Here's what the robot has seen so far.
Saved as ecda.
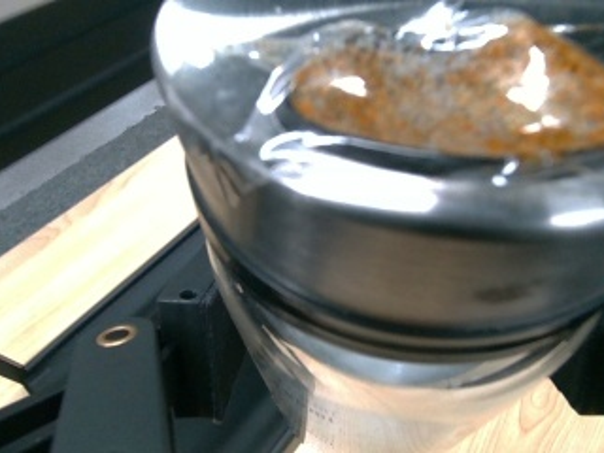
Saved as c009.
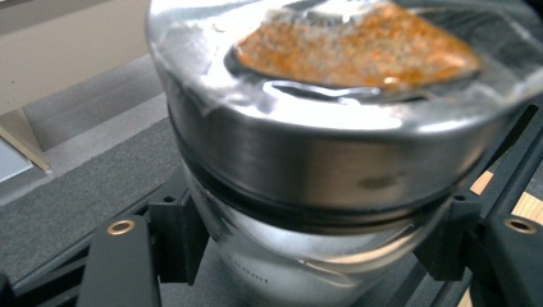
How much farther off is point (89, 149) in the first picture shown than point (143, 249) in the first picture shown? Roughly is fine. around 107 centimeters
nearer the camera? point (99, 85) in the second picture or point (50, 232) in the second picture point (50, 232) in the second picture
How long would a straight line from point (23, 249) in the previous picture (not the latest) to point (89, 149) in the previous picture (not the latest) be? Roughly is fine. around 118 centimeters
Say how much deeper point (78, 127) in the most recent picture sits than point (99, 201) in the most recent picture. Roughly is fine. around 30 centimeters
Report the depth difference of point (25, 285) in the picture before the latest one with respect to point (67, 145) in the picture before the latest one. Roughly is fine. around -110 centimeters
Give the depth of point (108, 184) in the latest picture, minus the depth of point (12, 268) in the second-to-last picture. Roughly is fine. 78 centimeters
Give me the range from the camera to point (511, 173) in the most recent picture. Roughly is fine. around 19 centimeters
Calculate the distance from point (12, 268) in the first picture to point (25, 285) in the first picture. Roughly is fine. around 3 centimeters
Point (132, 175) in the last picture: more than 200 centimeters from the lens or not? no
